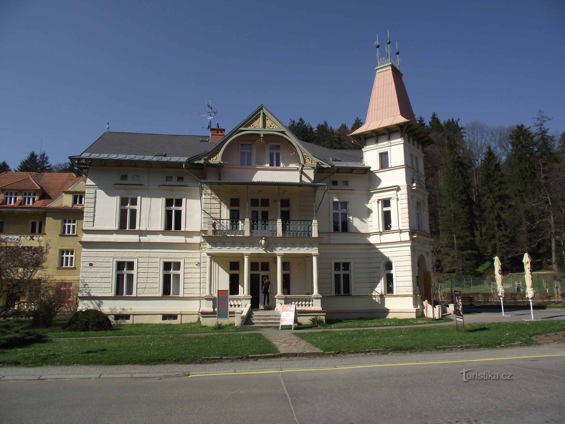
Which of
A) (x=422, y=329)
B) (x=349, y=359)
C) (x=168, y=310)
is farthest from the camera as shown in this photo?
(x=168, y=310)

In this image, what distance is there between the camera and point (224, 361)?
1141cm

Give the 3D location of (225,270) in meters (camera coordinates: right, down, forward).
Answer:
(-3.34, 3.42, 24.61)

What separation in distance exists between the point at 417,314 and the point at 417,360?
13994mm

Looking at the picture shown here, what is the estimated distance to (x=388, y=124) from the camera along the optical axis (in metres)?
26.1

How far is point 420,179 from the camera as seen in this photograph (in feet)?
90.1

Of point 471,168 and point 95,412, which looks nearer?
point 95,412

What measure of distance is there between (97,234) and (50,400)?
18.2 m

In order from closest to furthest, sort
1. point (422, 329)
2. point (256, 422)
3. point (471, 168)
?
point (256, 422) < point (422, 329) < point (471, 168)

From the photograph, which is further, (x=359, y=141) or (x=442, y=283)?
(x=442, y=283)

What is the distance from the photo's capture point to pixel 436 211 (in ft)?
195

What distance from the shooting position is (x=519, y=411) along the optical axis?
6.61m

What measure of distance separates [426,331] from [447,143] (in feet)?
165

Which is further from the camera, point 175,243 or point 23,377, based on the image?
point 175,243

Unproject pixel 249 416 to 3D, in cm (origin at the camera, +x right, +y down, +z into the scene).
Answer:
(-51, 315, 653)

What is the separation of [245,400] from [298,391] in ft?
3.66

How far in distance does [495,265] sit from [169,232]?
18.3m

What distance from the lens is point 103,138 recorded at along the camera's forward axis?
2695 cm

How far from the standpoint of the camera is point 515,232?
53.2 metres

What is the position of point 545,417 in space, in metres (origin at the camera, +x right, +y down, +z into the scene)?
(3.92, 3.07, 6.32)

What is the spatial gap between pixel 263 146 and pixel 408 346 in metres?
15.7

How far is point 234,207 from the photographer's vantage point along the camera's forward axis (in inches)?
1001

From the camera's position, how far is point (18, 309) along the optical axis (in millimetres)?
22359
